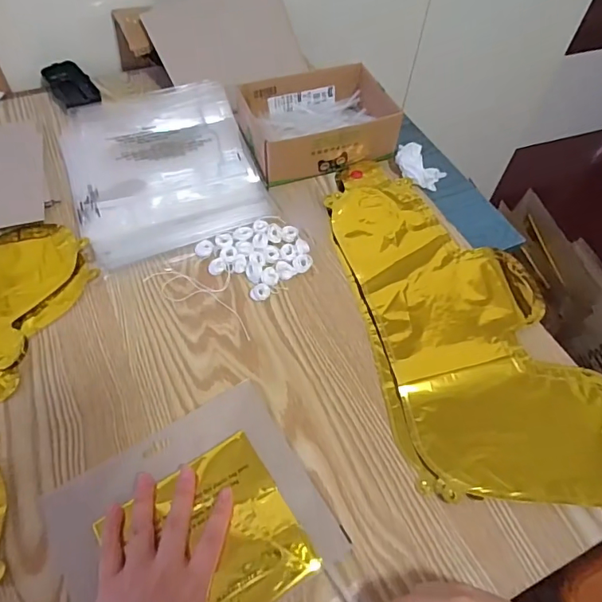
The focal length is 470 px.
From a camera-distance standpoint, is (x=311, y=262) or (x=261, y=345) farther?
(x=311, y=262)

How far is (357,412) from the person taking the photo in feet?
1.454

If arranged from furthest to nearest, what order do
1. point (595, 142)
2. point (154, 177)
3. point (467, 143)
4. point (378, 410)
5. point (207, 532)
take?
point (595, 142) > point (467, 143) > point (154, 177) > point (378, 410) > point (207, 532)

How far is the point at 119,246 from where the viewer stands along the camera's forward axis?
20.66 inches

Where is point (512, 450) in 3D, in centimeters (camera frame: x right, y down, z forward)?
(18.6, 13.1, 43.0)

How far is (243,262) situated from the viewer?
1.709 ft

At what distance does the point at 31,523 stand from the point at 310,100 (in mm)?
579

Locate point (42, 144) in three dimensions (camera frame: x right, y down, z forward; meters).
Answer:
(-0.344, -0.209, 0.615)

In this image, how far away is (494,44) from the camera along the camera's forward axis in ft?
4.436

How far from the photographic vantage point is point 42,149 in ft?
1.997

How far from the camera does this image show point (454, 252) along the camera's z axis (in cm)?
54.7

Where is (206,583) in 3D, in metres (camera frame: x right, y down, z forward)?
(-0.068, 0.201, 0.348)

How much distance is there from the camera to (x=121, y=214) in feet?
1.808

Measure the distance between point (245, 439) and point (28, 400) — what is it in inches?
7.97

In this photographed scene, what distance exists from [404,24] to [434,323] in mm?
684

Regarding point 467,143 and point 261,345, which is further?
point 467,143

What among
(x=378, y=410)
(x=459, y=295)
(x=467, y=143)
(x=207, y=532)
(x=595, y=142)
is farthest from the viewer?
(x=595, y=142)

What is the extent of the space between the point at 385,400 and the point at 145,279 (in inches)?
11.05

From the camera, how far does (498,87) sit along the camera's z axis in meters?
1.407

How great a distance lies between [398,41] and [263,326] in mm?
716

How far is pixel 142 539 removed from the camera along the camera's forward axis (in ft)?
1.181

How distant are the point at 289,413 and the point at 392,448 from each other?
0.096 meters

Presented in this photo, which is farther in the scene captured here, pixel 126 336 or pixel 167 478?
pixel 126 336
